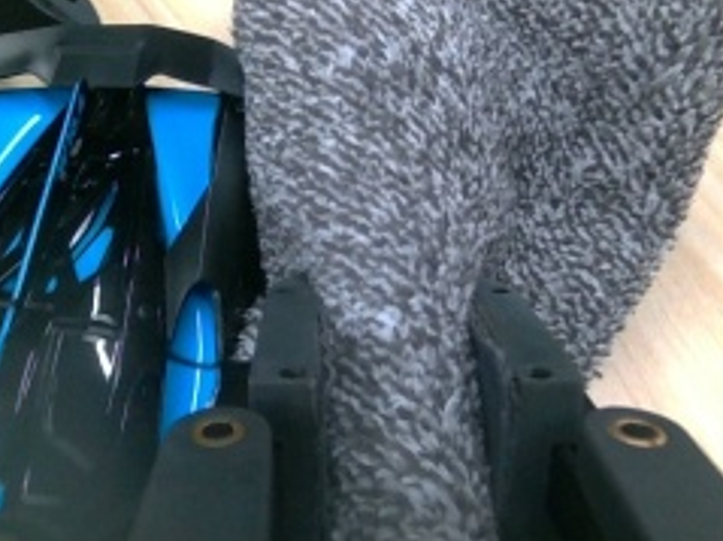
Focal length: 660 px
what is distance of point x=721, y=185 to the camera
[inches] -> 5.8
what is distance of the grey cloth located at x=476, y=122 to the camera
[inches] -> 4.0
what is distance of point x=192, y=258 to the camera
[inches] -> 4.0
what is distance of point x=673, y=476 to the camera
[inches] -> 2.5
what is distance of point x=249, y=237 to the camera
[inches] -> 4.0
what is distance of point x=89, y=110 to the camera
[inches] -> 4.8
